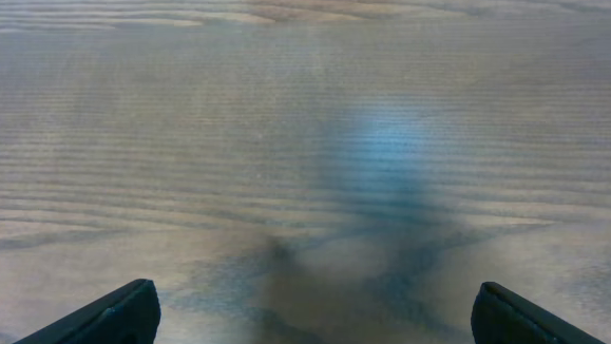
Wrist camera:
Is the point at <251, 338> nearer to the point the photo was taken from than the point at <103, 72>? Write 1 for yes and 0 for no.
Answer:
1
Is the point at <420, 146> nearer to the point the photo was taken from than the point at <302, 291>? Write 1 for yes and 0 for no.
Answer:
0
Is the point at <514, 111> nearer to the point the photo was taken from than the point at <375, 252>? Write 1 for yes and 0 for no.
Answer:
0
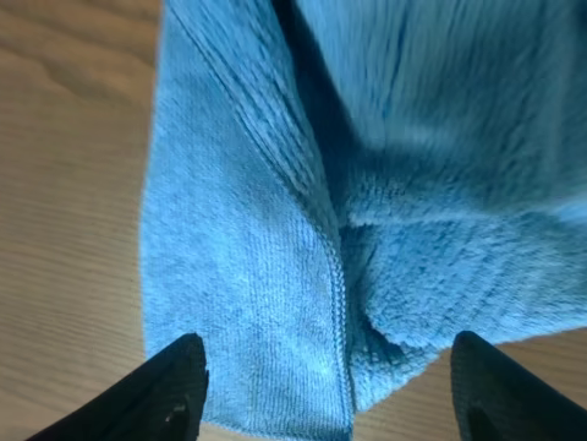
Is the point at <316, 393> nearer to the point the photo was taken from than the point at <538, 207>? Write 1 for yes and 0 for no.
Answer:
0
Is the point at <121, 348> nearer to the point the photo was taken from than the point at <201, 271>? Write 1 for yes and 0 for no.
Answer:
0
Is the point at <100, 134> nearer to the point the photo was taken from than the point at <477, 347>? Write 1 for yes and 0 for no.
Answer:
0
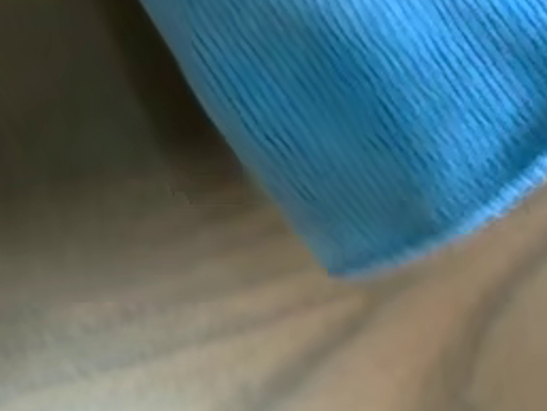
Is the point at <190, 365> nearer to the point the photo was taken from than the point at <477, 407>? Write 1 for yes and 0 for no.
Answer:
1
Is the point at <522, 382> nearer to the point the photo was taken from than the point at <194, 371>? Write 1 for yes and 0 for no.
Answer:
0
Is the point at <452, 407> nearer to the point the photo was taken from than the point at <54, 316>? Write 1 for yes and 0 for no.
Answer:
0
